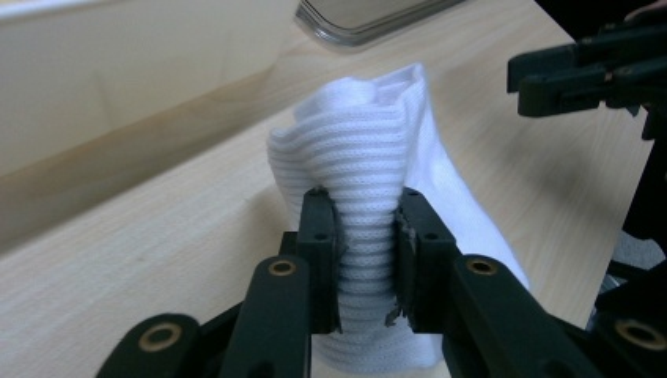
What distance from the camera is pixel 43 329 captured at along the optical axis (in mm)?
121

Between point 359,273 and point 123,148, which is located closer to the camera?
point 359,273

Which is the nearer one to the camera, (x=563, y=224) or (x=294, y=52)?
(x=294, y=52)

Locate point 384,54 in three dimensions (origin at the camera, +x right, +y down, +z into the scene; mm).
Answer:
(40, -105, 265)

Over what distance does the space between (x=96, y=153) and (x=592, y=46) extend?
269 millimetres

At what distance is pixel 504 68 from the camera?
0.329 metres

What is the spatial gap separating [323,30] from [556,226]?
22.5cm

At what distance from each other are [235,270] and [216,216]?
2.7 cm

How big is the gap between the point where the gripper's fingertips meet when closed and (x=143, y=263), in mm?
96

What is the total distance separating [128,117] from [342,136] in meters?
0.124

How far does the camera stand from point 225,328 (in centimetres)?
6.3

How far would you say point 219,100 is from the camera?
7.50 inches

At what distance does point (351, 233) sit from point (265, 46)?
0.140 metres

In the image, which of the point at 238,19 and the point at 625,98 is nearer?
the point at 238,19

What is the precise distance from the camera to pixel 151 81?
14.6cm

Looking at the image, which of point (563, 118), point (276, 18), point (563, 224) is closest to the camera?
point (276, 18)

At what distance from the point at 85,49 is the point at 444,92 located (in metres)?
0.238

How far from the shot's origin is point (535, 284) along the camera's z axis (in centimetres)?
22.1

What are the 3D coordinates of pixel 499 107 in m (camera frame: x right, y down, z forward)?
(0.144, -0.071, 0.295)

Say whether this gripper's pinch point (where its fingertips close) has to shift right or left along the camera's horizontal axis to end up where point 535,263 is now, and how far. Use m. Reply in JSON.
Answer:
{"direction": "right", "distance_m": 0.126}

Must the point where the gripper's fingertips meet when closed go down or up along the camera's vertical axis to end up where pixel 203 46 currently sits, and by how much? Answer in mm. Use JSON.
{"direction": "up", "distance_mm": 70}

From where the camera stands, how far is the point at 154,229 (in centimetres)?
14.9

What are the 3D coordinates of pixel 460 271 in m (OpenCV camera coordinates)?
(0.024, 0.015, 0.064)

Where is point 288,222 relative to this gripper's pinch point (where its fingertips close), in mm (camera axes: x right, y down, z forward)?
(-32, 10, 61)

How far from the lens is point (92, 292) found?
13.1cm

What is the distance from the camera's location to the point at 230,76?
0.186 meters

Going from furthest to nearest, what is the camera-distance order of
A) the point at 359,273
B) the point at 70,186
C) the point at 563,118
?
the point at 563,118, the point at 70,186, the point at 359,273
